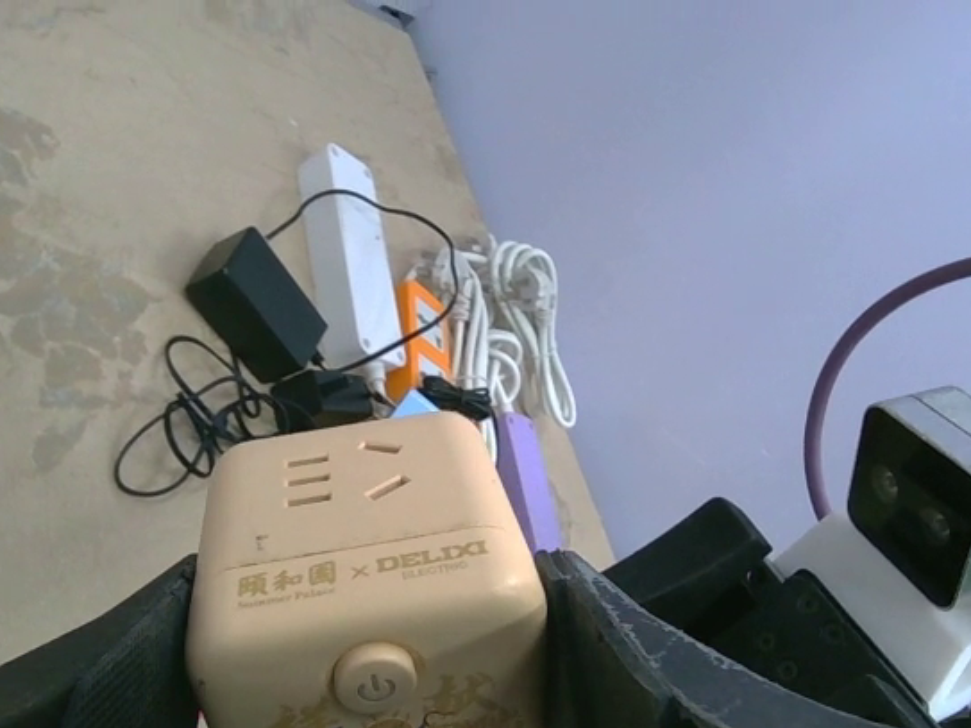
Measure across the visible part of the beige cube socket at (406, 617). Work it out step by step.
Physical span ≈ 5.3 cm
Edge pixels: (189, 660), (542, 591)
Span in the image = √((542 - 189)² + (660 - 591)²) = 360 px
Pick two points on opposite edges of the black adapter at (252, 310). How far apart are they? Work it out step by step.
Physical span ≈ 5.1 cm
Edge pixels: (219, 335), (294, 281)
Span in the image = √((294 - 219)² + (335 - 281)²) = 92 px
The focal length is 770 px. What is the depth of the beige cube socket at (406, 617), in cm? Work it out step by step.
Depth = focal length · physical span / span in the image = 770 · 5.3 / 360 = 11.3 cm
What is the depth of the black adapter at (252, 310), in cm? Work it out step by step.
Depth = focal length · physical span / span in the image = 770 · 5.1 / 92 = 42.7 cm
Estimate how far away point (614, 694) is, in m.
0.103
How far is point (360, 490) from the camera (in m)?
0.134
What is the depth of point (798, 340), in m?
0.737
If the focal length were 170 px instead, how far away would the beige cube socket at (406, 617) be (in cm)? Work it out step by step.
Depth = focal length · physical span / span in the image = 170 · 5.3 / 360 = 2.5 cm
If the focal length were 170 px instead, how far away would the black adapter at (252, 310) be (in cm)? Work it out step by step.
Depth = focal length · physical span / span in the image = 170 · 5.1 / 92 = 9.4 cm
